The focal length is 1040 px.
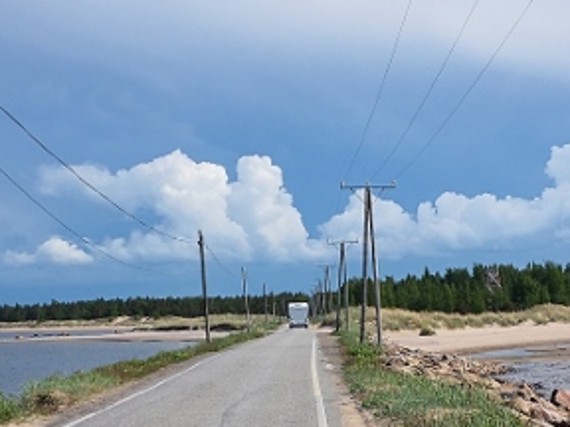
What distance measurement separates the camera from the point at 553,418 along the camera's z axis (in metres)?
21.4

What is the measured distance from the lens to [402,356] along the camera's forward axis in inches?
1669

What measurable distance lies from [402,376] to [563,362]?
993 inches

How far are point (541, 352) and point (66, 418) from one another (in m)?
43.9

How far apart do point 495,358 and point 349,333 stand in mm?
18878

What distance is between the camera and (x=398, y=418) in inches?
690

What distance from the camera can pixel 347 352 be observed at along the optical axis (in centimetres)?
4597

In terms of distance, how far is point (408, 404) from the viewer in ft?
60.9

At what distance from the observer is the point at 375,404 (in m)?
20.4

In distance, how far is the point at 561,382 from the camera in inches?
1525

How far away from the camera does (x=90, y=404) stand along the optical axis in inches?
941

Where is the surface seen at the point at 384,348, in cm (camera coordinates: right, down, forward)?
(467, 632, 4805)

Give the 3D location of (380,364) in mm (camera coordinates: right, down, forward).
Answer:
(3271, 5144, 35059)

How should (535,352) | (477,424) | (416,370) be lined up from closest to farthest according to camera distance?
1. (477,424)
2. (416,370)
3. (535,352)

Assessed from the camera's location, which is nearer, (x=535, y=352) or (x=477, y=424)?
(x=477, y=424)

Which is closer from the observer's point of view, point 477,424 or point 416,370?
point 477,424

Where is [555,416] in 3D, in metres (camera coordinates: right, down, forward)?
(5.83, 4.39, 21.98)

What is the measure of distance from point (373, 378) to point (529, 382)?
45.2ft

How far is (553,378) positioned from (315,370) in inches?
478

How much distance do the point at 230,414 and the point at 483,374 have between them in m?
22.9

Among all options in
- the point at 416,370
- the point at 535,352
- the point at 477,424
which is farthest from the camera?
the point at 535,352

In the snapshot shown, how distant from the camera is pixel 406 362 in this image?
1514 inches
